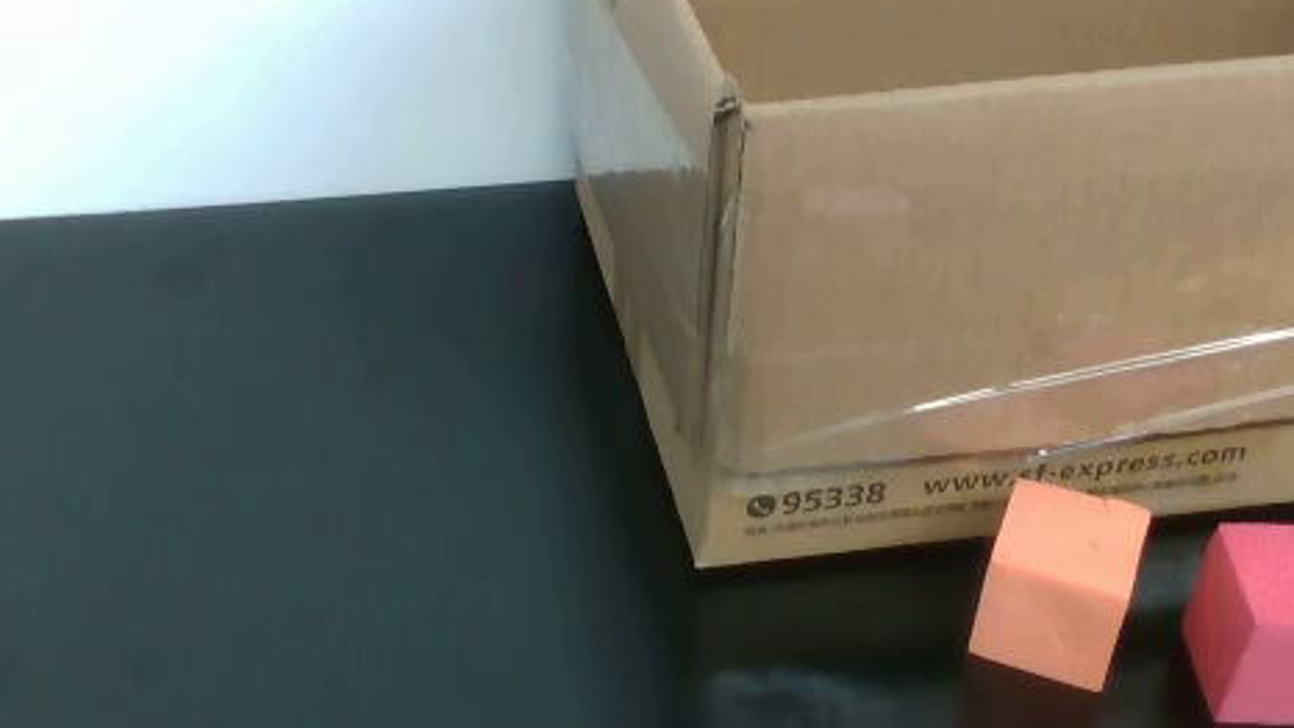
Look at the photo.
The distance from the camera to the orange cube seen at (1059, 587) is 42.7 cm.
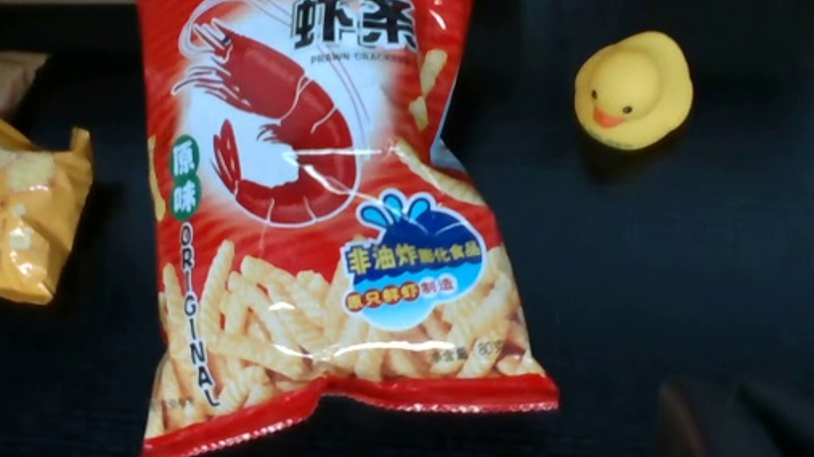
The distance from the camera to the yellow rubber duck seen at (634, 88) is 39.5 cm.
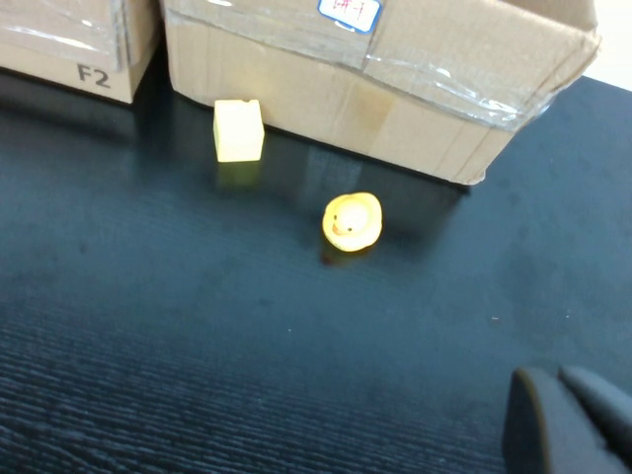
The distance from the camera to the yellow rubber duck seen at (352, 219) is 45.8 cm.
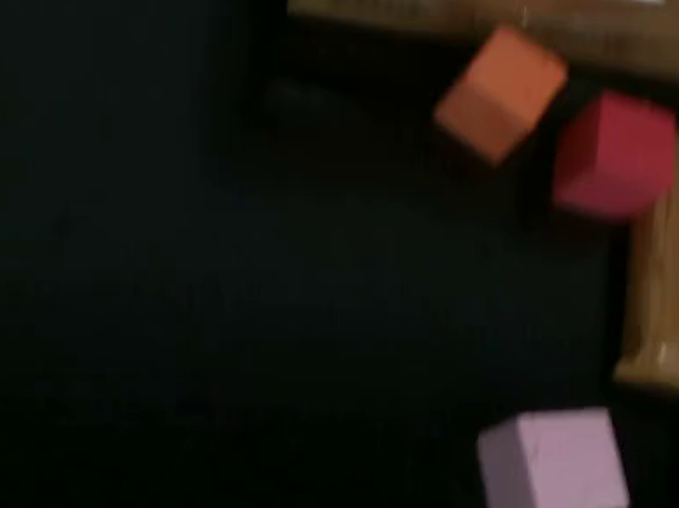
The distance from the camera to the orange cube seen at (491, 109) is 42.7 cm.
